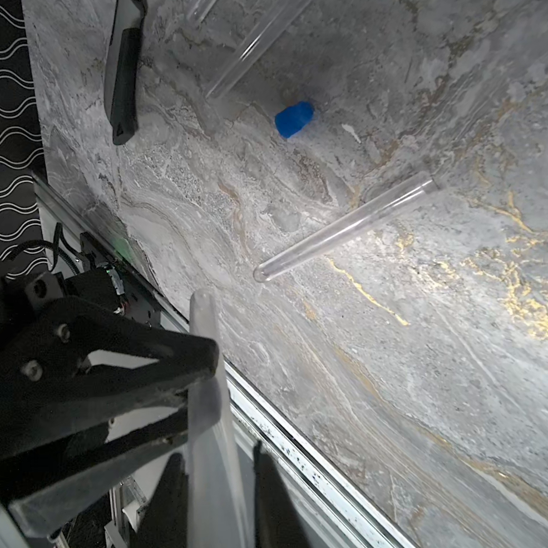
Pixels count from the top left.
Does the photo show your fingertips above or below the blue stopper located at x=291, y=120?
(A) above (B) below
(B)
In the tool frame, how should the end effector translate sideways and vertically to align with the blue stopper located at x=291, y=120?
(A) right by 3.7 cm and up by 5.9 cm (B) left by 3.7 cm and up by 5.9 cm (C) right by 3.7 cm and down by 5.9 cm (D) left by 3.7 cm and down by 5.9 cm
(A)
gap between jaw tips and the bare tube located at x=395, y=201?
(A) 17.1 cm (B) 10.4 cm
(A)
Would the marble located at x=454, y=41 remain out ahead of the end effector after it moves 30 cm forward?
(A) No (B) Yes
(A)
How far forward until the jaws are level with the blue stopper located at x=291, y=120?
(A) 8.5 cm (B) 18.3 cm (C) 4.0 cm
(B)
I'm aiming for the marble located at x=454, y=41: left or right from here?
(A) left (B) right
(B)
